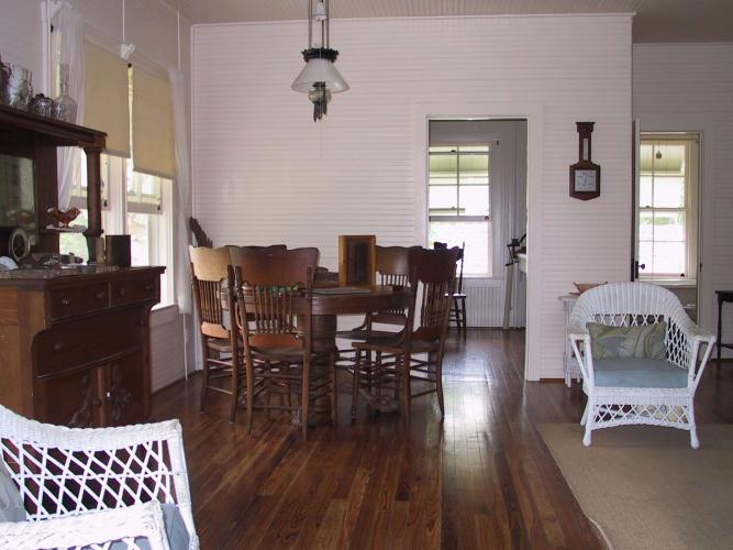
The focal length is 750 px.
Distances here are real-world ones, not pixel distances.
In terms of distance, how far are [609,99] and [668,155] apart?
2380mm

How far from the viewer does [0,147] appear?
11.6 feet

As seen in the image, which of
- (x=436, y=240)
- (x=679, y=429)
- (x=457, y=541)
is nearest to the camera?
(x=457, y=541)

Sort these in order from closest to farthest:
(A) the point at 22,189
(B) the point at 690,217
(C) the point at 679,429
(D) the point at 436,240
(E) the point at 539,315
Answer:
(A) the point at 22,189
(C) the point at 679,429
(E) the point at 539,315
(B) the point at 690,217
(D) the point at 436,240

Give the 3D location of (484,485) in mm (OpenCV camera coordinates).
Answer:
(558, 999, 3583)

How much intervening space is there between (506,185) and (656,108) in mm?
2531

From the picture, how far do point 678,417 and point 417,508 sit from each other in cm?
189

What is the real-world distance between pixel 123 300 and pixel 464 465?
1.88 meters

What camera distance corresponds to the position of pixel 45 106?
11.3 ft

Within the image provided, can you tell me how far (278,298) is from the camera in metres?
4.33

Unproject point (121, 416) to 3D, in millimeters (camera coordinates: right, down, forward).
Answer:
(-1174, 676, 3608)

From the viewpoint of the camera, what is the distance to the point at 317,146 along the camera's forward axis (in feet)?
21.4

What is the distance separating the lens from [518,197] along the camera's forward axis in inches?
372

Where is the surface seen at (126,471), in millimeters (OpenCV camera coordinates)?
(-642, 525, 2017)

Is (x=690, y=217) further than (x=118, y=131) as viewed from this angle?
Yes

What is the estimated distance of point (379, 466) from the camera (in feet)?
12.7

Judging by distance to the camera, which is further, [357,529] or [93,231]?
[93,231]

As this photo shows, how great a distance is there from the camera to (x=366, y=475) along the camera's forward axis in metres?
3.72

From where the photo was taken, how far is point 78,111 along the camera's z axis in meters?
4.36

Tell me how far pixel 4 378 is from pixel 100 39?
2.76 metres

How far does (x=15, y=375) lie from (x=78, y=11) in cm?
259

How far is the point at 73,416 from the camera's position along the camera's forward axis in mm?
3151

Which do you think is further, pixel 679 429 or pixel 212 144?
pixel 212 144
